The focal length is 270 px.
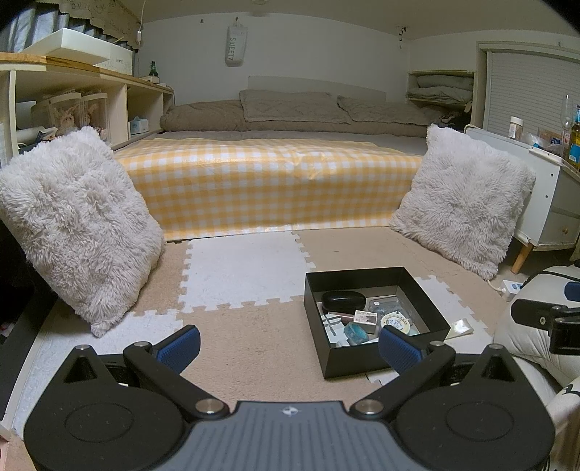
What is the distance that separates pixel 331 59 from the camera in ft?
5.585

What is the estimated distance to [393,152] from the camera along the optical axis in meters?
0.820

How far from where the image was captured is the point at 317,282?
0.488 meters

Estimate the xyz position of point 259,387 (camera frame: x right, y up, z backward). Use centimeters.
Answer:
(-4.1, -17.4, -35.2)

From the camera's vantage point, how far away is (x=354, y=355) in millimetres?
342

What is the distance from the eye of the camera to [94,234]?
38.1 centimetres

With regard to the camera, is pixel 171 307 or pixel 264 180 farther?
pixel 264 180

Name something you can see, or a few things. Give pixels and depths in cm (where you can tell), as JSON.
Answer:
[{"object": "black open box", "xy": [417, 302], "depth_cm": 45.1}, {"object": "black oval case", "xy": [342, 300], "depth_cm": 46.1}, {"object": "round tin", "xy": [396, 322]}]

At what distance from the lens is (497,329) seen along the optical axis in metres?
0.385

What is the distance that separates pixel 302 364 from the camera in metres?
0.391

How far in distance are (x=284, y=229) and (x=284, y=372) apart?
47.8 centimetres

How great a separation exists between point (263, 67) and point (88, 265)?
6.502 ft

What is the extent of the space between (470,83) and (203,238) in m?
2.004

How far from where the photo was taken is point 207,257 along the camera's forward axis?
2.104 ft

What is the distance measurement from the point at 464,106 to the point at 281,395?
2.109 meters

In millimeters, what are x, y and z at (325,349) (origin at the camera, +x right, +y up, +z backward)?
(50, -118, -356)

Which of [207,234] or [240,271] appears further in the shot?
[207,234]

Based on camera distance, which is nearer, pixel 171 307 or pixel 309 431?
pixel 309 431
